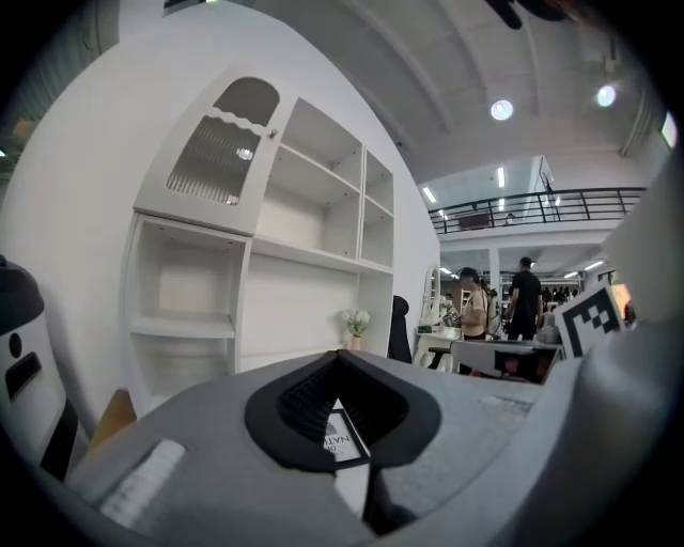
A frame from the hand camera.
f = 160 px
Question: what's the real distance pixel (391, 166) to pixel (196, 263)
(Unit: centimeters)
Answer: Best guess: 177.5 cm.

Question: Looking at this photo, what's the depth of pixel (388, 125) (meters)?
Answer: Pixel (388, 125) sits about 3.515 m away.

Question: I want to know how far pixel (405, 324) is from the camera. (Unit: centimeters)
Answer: About 129.8 cm from the camera.

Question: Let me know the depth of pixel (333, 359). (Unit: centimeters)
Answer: Estimated at 9.9 cm.

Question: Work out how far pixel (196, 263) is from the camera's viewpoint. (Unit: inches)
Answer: 18.2 in or so.

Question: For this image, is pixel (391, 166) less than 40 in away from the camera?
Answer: no

